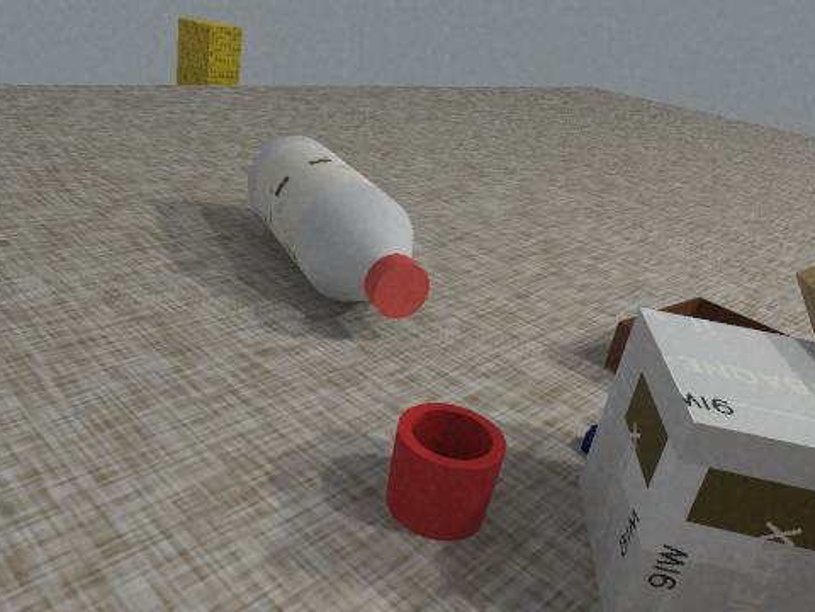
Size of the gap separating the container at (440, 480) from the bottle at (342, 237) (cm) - 9.2 centimeters
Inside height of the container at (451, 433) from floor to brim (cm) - 2.9 centimeters
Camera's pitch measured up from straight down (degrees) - 66 degrees
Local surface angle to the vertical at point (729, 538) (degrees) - 0 degrees
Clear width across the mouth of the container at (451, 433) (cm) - 2.9 centimeters
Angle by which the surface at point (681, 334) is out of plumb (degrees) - 90 degrees
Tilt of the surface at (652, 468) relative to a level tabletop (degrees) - 90 degrees
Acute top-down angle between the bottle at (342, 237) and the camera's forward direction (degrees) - 30 degrees
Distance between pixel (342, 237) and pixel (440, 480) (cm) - 16.6 centimeters
